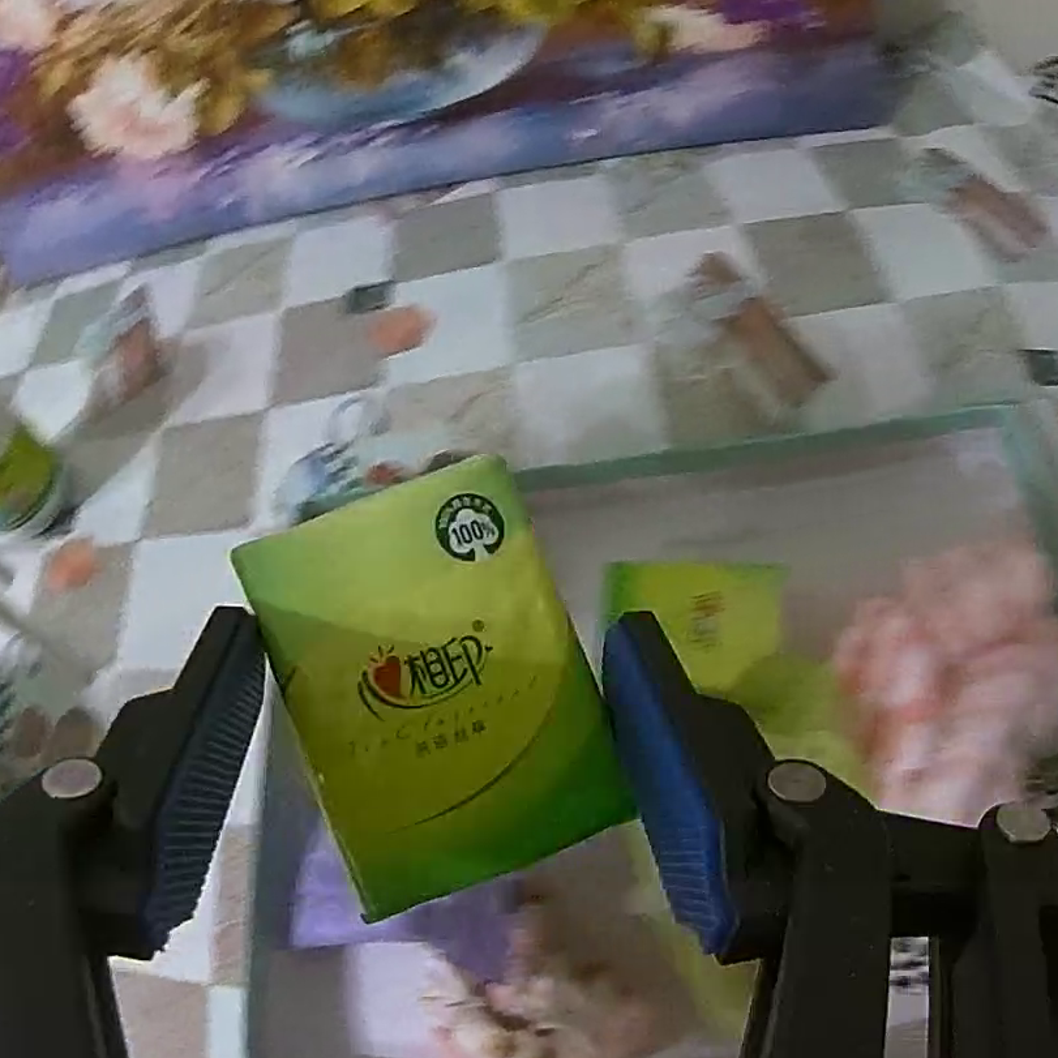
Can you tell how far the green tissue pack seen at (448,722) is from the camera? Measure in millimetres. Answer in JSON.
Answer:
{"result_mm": 112}
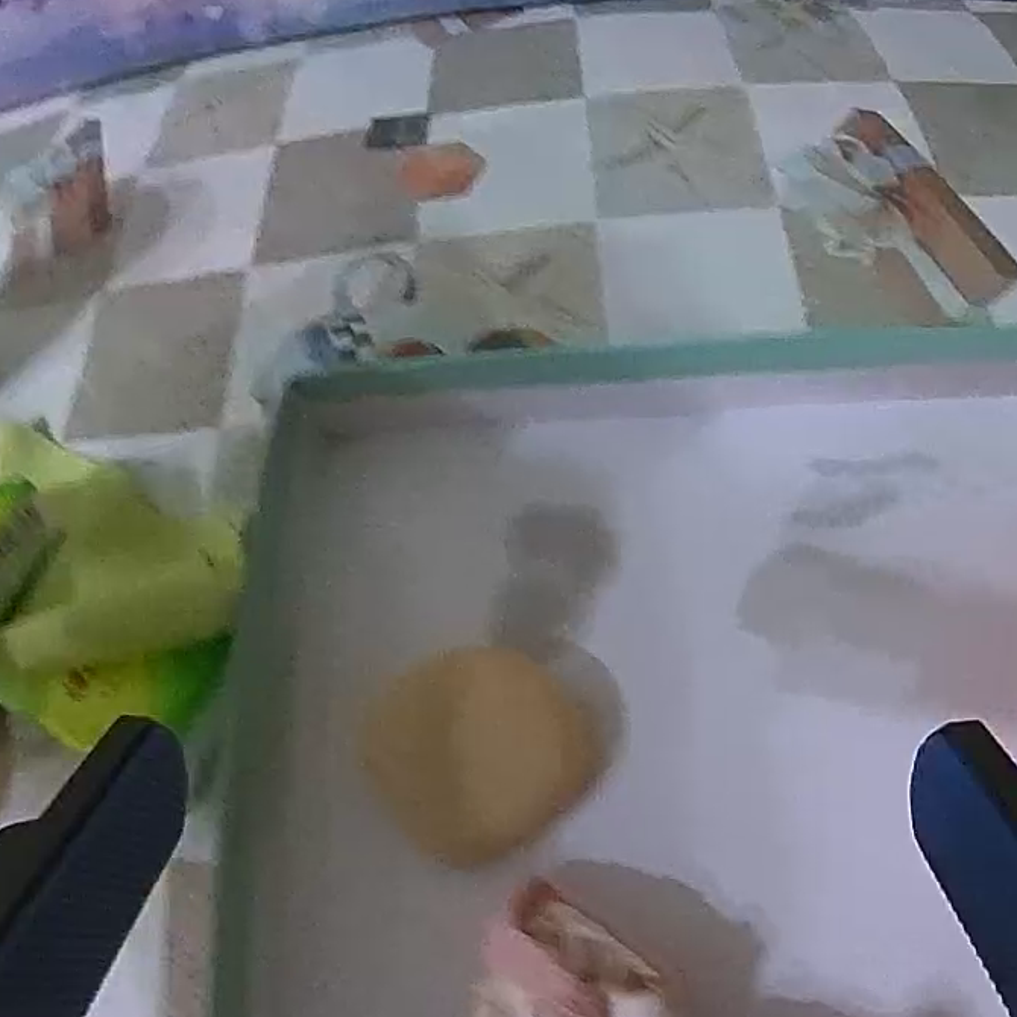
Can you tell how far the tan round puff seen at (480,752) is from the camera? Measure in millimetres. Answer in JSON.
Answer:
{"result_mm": 206}
